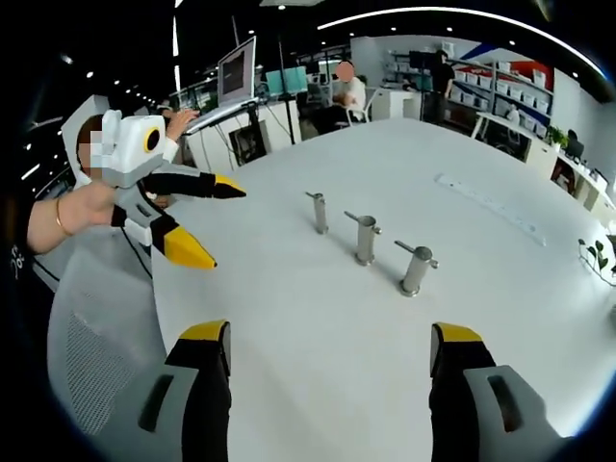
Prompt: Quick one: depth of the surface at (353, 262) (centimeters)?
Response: ~26.0 cm.

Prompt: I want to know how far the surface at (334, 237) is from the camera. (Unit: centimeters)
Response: ~29.6 cm.

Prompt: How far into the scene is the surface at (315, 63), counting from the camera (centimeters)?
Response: ~382.4 cm.

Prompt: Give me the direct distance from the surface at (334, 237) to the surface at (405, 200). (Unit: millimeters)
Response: ~158 mm.

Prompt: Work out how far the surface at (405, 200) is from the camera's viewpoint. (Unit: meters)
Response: ~0.346 m.

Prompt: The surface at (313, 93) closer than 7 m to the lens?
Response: Yes.

